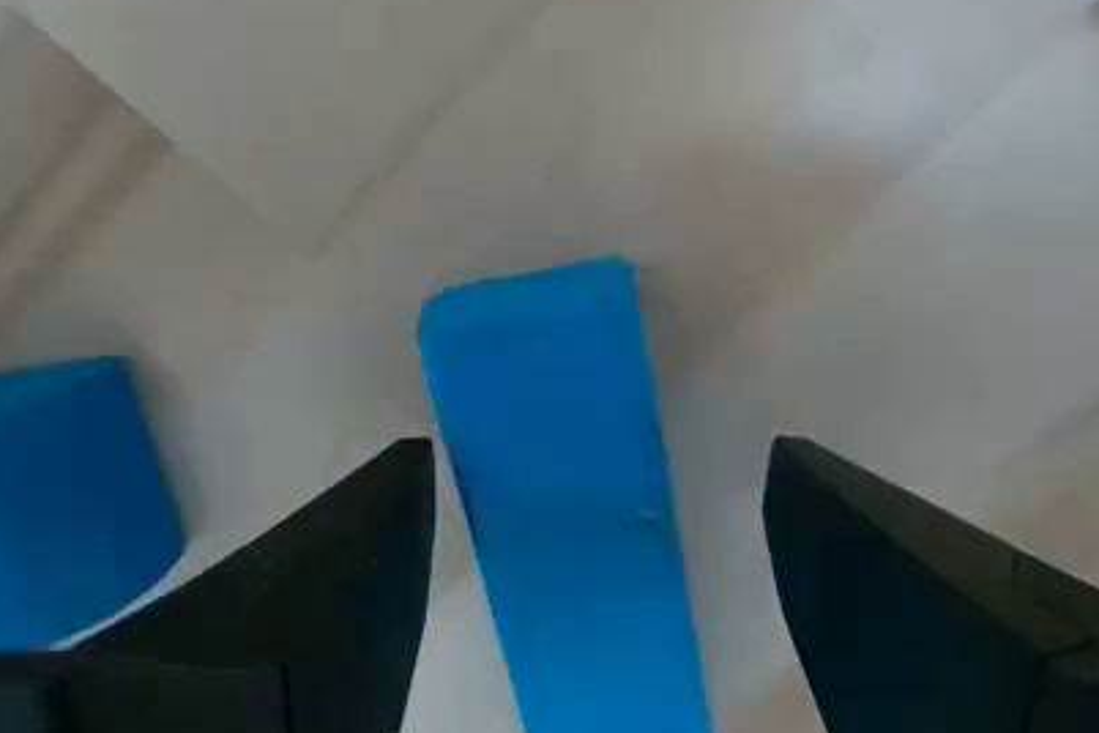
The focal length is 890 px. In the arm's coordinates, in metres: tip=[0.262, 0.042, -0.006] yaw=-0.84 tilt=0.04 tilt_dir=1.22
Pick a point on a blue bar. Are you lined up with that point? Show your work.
Blue bar: pixel (564, 488)
Spot straight below the gripper: (603, 480)
Offset right in the picture ≈ -0.005 m
Offset up in the picture ≈ 0.003 m
Picture right, in the arm's axes = (cos(yaw), sin(yaw)) = (cos(-0.84), sin(-0.84)) = (0.667, -0.745)
Picture up, in the arm's axes = (-sin(yaw), cos(yaw)) = (0.745, 0.667)
Move = offset right * picture right + offset up * picture up = -0.005 * (0.667, -0.745) + 0.003 * (0.745, 0.667) = (-0.001, 0.006) m
New position = tip + move = (0.262, 0.042) + (-0.001, 0.006) = (0.261, 0.048) m
Distance to move = sqrt((-0.001)^2 + 0.006^2) = 0.006 m
Lined up (within 0.02 m)? 0.006 < 0.02, so yes
